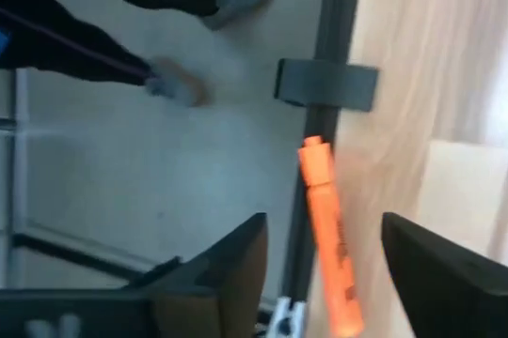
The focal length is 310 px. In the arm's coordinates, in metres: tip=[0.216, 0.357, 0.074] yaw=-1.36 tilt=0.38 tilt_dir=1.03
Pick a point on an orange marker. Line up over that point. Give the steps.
Orange marker: at (327, 253)
Spot straight below the gripper: (350, 186)
Gap right in the picture: about -0.011 m
Gap up in the picture: about -0.038 m
Picture right, in the arm's axes = (cos(yaw), sin(yaw)) = (cos(-1.36), sin(-1.36)) = (0.209, -0.978)
Picture up, in the arm's axes = (-sin(yaw), cos(yaw)) = (0.978, 0.209)
Move = gap right * picture right + gap up * picture up = -0.011 * (0.209, -0.978) + (-0.038) * (0.978, 0.209) = (-0.039, 0.003) m
New position = tip + move = (0.216, 0.357) + (-0.039, 0.003) = (0.177, 0.360) m
Length of the move = sqrt((-0.039)^2 + 0.003^2) = 0.039 m
Lined up before moving (within 0.02 m)? 0.039 >= 0.02, so no
